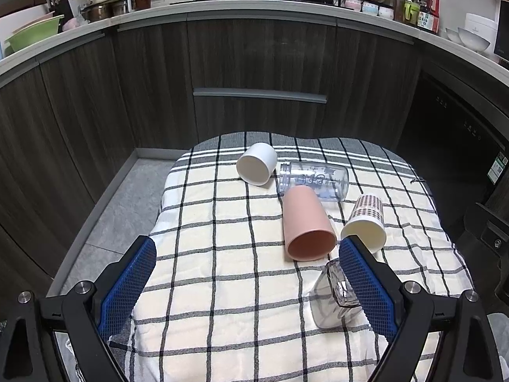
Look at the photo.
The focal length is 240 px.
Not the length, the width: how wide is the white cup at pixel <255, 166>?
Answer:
8.5 cm.
